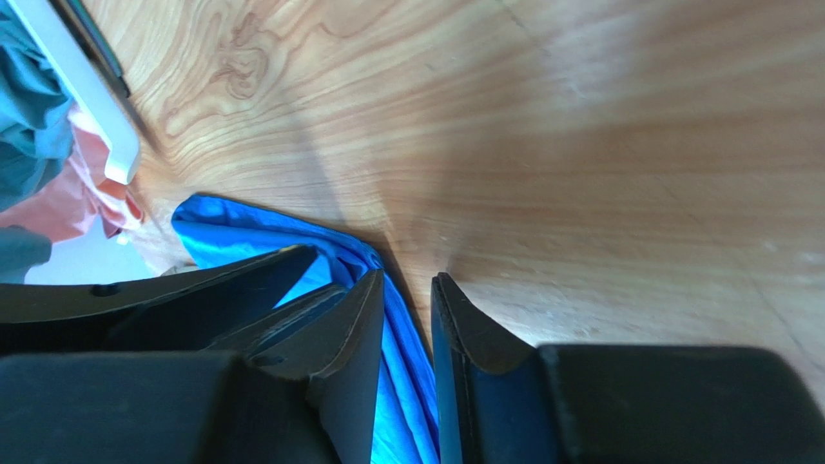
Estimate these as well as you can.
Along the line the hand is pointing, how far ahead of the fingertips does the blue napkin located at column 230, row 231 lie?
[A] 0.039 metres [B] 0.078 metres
[B] 0.078 metres
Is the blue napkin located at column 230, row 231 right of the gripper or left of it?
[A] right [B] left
[B] left
